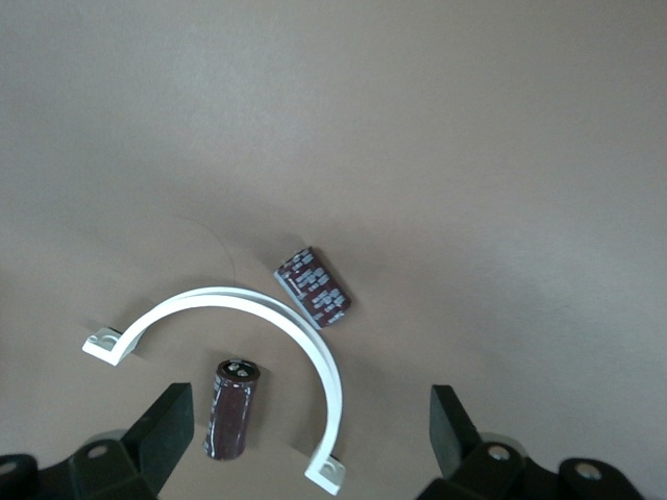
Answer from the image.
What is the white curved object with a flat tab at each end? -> It looks like a half-ring bracket or clip, with holes in its end tabs.
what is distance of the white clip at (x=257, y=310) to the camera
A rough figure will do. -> 255 mm
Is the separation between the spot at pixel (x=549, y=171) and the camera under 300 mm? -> yep
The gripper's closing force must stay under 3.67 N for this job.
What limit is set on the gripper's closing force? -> Under 3.67 N
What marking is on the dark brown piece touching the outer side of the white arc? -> It has rows of small white printed marks on its dark brown surface.
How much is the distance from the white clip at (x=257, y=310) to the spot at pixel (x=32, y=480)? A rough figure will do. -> 158 mm
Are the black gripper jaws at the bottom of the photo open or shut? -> Open
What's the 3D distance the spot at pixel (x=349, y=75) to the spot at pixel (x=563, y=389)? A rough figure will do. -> 258 mm
